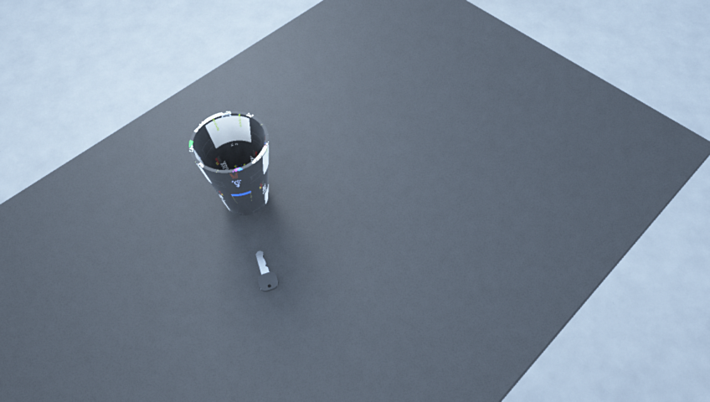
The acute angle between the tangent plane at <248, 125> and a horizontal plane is 82°.
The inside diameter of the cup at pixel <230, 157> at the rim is 7.5 centimeters.
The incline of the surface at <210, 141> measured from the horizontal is 82°.
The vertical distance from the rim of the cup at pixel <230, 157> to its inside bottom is 10.0 centimeters.
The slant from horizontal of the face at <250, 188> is 82°.
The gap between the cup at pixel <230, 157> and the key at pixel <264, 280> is 5.1 centimeters.
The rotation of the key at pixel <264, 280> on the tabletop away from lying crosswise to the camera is 70°.
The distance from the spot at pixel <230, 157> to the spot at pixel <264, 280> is 14.9 centimeters.
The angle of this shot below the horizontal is 57°.
